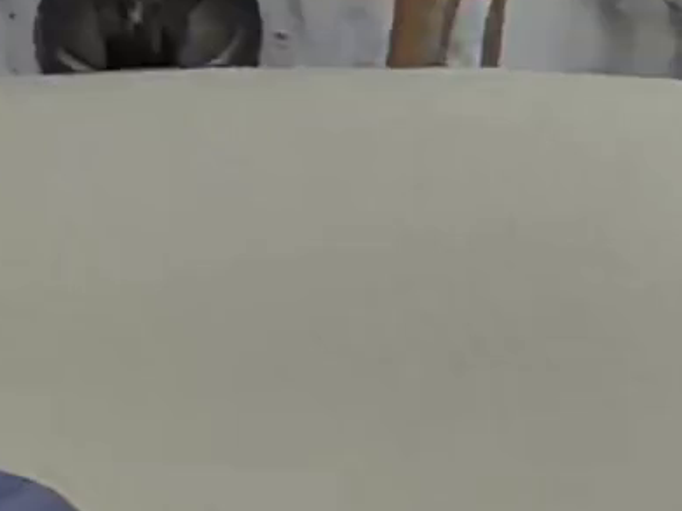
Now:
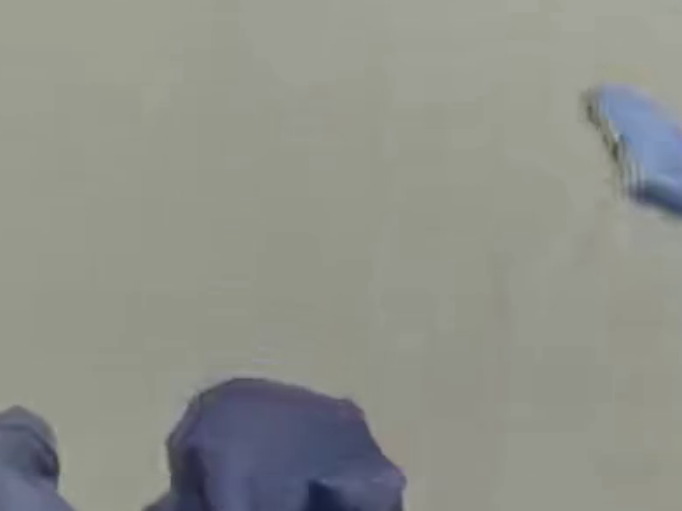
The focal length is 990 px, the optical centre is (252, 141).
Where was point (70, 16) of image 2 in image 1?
[233, 257]
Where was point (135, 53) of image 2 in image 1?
[305, 281]
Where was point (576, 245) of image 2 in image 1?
out of view
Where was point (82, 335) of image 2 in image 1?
out of view
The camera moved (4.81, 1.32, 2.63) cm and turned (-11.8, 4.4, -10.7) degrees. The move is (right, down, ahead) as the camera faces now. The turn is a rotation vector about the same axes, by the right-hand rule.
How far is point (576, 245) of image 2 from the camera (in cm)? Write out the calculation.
Match in image 1: out of view, so can't triangulate
Estimated depth ≈ 49.5 cm
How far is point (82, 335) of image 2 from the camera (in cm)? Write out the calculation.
Match in image 1: out of view, so can't triangulate
Estimated depth ≈ 35.3 cm
